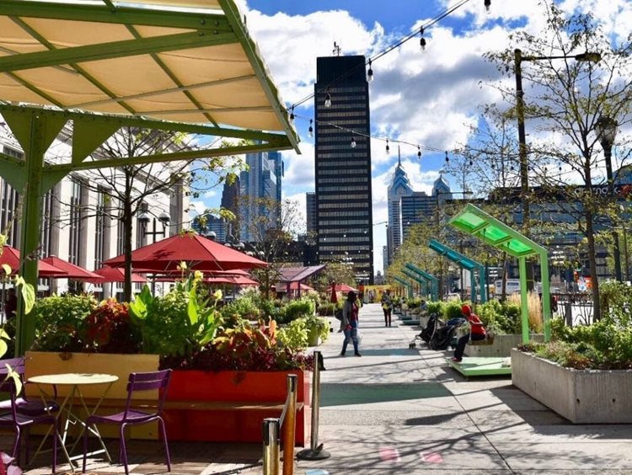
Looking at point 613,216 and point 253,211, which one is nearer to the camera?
point 613,216

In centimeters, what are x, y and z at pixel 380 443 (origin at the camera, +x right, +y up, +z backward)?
(74, -235, -681)

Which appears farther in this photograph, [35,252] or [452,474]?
[452,474]

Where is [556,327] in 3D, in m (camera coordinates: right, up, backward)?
(4.55, -1.70, -11.29)

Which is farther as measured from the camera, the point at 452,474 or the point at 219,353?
the point at 219,353

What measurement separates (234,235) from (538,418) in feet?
113

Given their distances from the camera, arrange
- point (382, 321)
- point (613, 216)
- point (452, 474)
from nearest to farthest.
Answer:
point (452, 474)
point (613, 216)
point (382, 321)

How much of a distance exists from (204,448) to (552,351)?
5512 mm

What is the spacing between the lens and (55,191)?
32.9 m

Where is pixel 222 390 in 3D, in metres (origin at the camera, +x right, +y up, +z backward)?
(-1.10, -1.78, -6.96)

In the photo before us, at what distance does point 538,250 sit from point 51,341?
821 centimetres

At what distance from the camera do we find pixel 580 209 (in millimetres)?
12086

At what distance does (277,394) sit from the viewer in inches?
270

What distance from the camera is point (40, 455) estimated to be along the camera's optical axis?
20.4 ft

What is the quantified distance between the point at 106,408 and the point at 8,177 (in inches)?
143

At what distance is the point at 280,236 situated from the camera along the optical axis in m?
37.2

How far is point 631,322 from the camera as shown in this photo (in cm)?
893

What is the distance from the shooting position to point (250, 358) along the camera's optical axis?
7027mm

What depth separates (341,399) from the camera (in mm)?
9656

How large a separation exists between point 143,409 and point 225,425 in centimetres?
93

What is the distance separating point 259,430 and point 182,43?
4.18 m

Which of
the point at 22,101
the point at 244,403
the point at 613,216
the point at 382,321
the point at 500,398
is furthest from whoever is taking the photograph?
the point at 382,321

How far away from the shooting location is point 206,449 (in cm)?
647
